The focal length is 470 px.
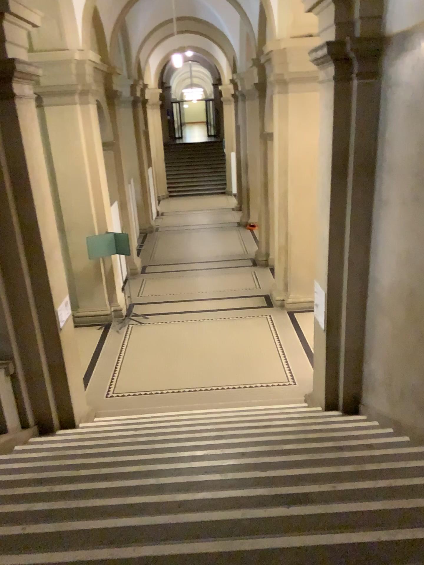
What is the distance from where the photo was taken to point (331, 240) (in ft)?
15.1

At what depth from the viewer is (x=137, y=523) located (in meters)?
2.32

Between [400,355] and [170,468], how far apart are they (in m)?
1.99

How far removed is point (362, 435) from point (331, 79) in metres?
3.15

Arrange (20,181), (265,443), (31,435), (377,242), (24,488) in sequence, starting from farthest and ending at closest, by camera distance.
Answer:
1. (31,435)
2. (20,181)
3. (377,242)
4. (265,443)
5. (24,488)

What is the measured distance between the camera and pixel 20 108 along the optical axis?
4859 millimetres

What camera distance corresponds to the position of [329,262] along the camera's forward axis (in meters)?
4.68

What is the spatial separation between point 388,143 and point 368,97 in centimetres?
49

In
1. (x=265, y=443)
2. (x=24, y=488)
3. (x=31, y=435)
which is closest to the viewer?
(x=24, y=488)

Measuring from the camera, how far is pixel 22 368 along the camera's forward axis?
478 centimetres

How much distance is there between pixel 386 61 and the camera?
374cm

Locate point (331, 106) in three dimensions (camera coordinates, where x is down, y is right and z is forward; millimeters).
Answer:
(-1592, 1123, 4371)

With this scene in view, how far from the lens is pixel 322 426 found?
4.31 metres

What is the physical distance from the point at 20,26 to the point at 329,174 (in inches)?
126

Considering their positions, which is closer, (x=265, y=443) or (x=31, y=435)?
(x=265, y=443)

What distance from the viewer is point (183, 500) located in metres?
2.57

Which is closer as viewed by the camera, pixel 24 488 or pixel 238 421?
pixel 24 488

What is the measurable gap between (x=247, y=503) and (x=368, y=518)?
62 centimetres

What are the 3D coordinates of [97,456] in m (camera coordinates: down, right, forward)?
(1.45, -0.91, 3.75)

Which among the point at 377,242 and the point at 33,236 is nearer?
the point at 377,242

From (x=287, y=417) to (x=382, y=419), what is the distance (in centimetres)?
95

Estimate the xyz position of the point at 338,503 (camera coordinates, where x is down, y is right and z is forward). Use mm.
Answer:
(1210, 676, 2494)

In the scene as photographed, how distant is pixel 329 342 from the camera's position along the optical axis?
16.0 ft
